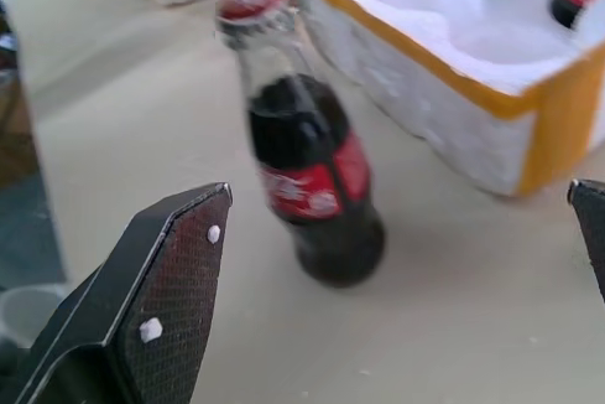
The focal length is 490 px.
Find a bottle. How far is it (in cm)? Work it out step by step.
Position in the image: (307, 150)
Edge pixels: (252, 150), (348, 120)
Size in pixels = sqrt((348 - 252)^2 + (150 - 120)^2) = 101 px
Actual size: about 4.5 cm
Distance from the camera = focal length * actual size / size in pixels = 490 * 4.5 / 101 = 21.8 cm
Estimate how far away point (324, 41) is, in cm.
38.1
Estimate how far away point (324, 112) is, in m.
0.209
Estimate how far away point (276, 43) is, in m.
0.184
